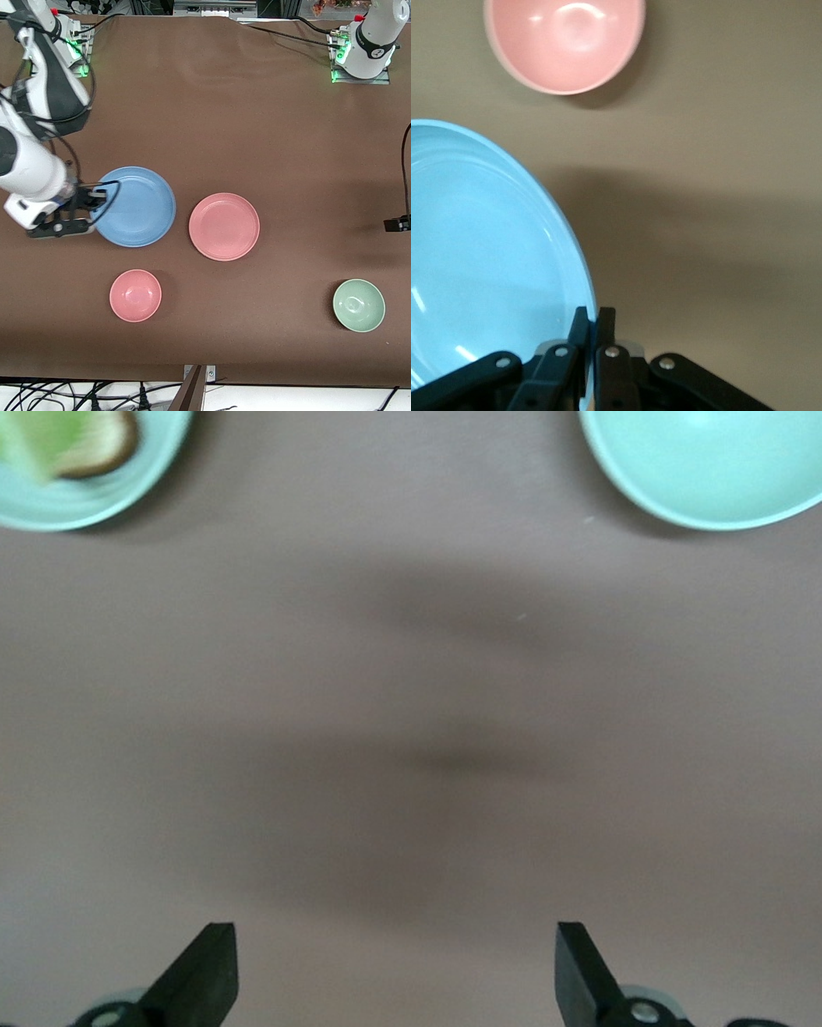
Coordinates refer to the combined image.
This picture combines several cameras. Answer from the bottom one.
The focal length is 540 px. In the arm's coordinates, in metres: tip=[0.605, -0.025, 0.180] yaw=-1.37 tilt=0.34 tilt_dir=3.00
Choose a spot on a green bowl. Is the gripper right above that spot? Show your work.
Green bowl: pixel (728, 452)
Going straight down, the gripper lands at: (447, 715)
Offset right in the image: about 0.136 m
Offset up in the image: about 0.140 m
Image right, in the arm's axes = (cos(yaw), sin(yaw)) = (cos(-1.37), sin(-1.37)) = (0.199, -0.980)
Image up, in the arm's axes = (-sin(yaw), cos(yaw)) = (0.980, 0.199)
Move = offset right * image right + offset up * image up = 0.136 * (0.199, -0.980) + 0.140 * (0.980, 0.199) = (0.164, -0.105) m
Target = tip + move = (0.605, -0.025) + (0.164, -0.105) = (0.769, -0.130) m
Distance to move = sqrt(0.164^2 + (-0.105)^2) = 0.195 m
Lined up (within 0.02 m)? 0.195 >= 0.02, so no
